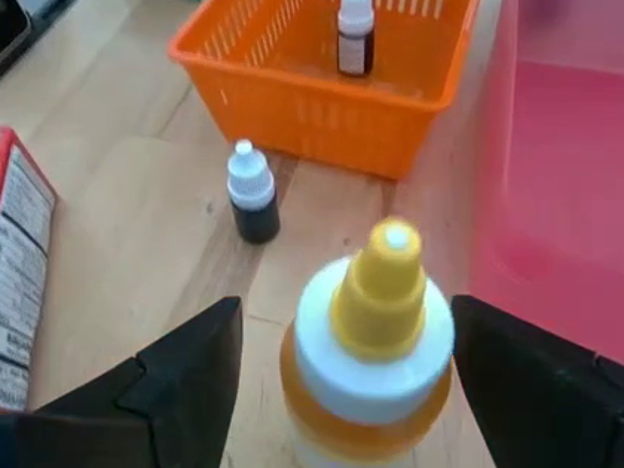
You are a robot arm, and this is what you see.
Towing the yellow cap at (376, 312) and the white cap at (251, 186) away from the lens together, is the white cap at (251, 186) the trailing one? Answer: No.
Nudge the yellow cap at (376, 312) a little leftward in the picture: are the white cap at (251, 186) and the yellow cap at (376, 312) then closer together or further apart? Answer: Closer together.
In a depth image where larger numbers mean farther from the camera, which would have the larger value, the white cap at (251, 186) or the yellow cap at (376, 312)? Answer: The white cap.
Sweeping the white cap at (251, 186) closer to the yellow cap at (376, 312): fingers go on which side of the white cap at (251, 186), left or right, in the camera view? Answer: Left.
Reading the photo row by row from the top, which of the white cap at (251, 186) or the yellow cap at (376, 312) would you reach first? Answer: The white cap.
